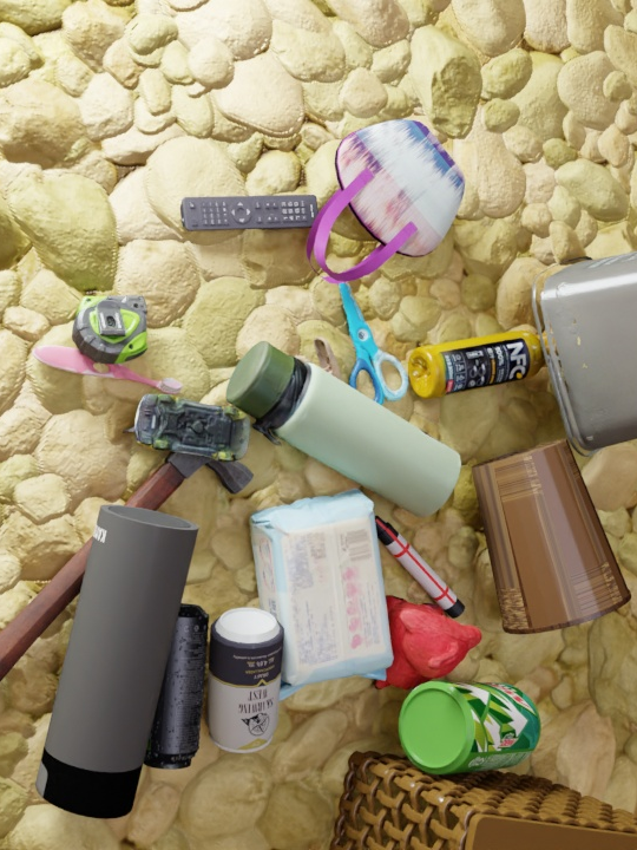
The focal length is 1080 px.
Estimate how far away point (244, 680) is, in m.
0.92
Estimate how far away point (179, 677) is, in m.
0.92
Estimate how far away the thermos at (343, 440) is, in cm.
101.4
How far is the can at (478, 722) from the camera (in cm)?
103.8
